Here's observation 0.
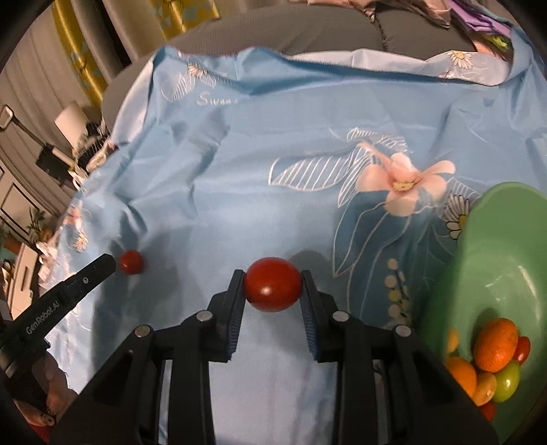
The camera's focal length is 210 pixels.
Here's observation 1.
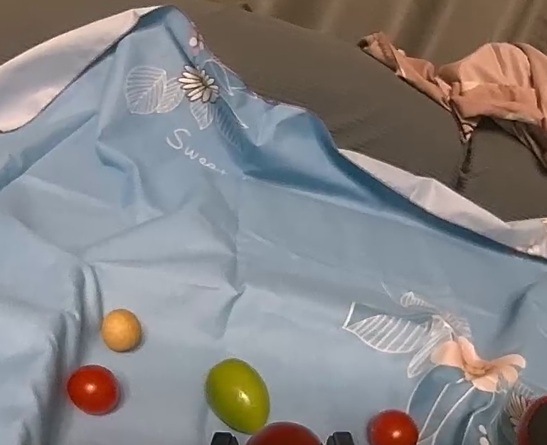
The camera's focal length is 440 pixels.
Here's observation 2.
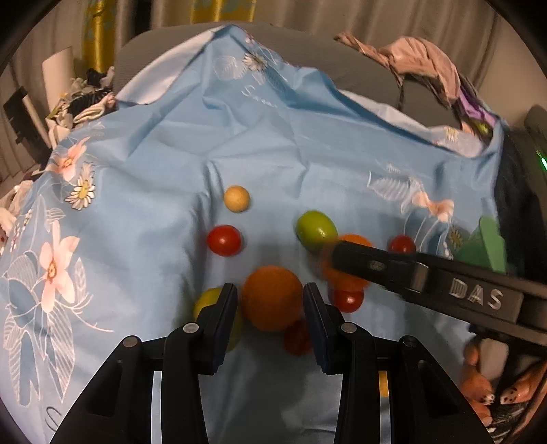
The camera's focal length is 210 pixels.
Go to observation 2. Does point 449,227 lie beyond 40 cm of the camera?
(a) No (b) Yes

(a) No

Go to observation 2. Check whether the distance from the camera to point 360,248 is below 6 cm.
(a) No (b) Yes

(a) No

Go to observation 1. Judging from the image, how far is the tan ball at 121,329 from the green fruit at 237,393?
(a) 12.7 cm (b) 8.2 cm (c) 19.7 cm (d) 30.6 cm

(b) 8.2 cm

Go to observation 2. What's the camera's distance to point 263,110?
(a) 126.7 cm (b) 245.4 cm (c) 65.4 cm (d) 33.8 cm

(d) 33.8 cm

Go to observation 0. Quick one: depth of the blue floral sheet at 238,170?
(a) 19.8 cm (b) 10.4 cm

(a) 19.8 cm

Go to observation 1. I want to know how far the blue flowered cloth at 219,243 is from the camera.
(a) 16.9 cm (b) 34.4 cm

(b) 34.4 cm

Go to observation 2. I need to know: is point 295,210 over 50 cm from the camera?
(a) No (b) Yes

(a) No

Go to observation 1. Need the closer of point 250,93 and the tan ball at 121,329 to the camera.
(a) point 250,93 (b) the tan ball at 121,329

(b) the tan ball at 121,329

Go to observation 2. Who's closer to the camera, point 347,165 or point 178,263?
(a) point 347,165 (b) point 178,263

(b) point 178,263

